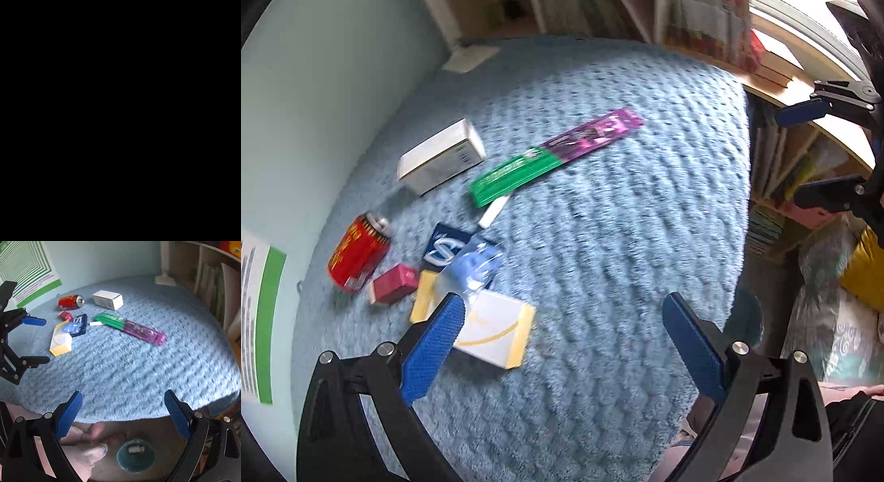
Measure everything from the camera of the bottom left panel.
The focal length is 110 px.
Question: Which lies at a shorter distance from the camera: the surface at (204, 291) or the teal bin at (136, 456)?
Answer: The surface at (204, 291)

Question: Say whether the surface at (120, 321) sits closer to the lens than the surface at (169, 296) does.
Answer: Yes

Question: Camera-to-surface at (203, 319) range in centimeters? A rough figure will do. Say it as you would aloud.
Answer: Thirty centimetres

